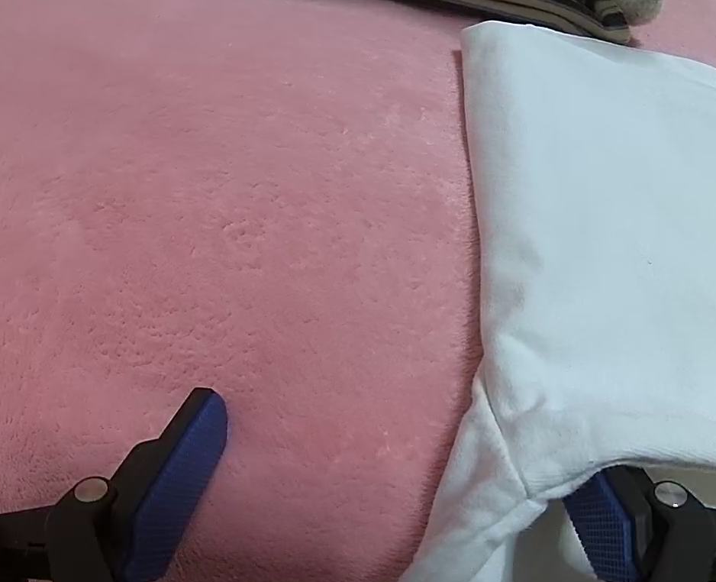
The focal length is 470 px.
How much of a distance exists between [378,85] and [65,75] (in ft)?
0.45

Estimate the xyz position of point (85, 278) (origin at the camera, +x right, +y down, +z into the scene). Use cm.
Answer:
(-7.8, -0.3, 11.8)

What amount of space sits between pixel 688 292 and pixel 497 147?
77 mm

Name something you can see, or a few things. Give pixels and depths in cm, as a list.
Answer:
- white sweatshirt (669, 244): 12.7 cm

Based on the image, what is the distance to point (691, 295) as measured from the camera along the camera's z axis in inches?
4.69

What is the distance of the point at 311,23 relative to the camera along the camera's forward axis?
0.582 feet

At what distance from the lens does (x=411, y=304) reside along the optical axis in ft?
0.39

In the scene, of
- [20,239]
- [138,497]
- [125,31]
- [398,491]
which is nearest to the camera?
[138,497]

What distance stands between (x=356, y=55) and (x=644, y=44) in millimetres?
166

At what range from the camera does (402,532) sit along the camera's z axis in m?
0.10

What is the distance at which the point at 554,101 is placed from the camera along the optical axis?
0.15m

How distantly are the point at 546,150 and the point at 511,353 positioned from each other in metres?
0.07

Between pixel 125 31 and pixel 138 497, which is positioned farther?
pixel 125 31

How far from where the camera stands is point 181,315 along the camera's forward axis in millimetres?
115

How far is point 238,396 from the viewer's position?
10.7 centimetres

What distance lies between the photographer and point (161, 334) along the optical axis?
112 mm

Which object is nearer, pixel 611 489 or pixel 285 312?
pixel 611 489

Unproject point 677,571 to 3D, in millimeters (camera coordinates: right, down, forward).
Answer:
(48, 44, 50)
